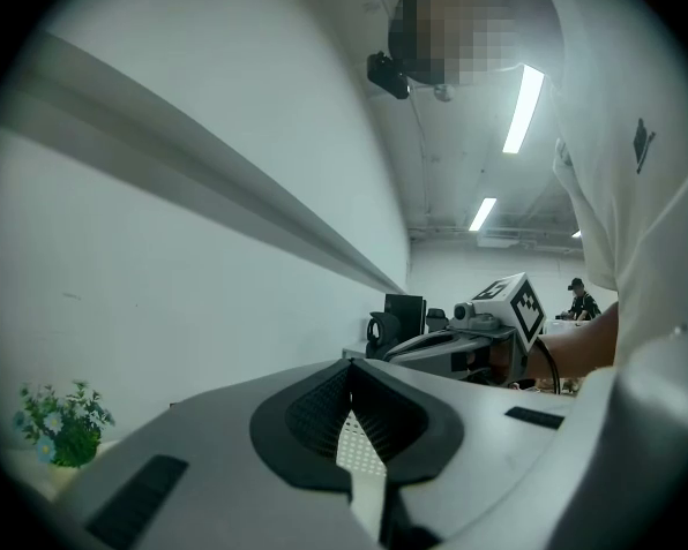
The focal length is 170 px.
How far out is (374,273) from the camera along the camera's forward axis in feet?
6.504

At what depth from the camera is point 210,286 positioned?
491 millimetres

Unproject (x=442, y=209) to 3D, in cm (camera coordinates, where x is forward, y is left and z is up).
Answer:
(348.5, -224.6, 150.3)

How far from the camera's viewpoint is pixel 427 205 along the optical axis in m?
3.399

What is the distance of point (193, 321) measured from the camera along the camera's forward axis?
43.6 cm

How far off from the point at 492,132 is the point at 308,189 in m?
2.812

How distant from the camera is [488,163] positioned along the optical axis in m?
2.008

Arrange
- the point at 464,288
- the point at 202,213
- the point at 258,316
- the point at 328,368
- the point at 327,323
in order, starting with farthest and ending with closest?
the point at 464,288, the point at 327,323, the point at 258,316, the point at 202,213, the point at 328,368

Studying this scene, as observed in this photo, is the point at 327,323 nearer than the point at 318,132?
No

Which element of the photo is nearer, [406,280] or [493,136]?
[493,136]

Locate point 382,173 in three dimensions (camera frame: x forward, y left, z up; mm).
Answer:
(1948, -473, 1269)

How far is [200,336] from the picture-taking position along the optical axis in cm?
45.0

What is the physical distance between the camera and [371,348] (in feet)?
2.520

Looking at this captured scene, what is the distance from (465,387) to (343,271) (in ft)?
4.277

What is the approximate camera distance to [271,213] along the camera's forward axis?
2.341 feet

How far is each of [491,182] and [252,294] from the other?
156.57 inches

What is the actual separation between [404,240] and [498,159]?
2.337m

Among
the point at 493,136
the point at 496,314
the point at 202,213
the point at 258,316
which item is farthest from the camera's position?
the point at 493,136

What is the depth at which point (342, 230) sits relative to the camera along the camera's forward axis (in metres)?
0.980

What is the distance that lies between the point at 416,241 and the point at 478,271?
6.242ft

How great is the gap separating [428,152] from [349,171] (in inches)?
81.66

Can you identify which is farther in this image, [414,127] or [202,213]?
[414,127]

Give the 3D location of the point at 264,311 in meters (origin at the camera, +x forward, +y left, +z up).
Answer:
(0.693, 0.331, -0.155)
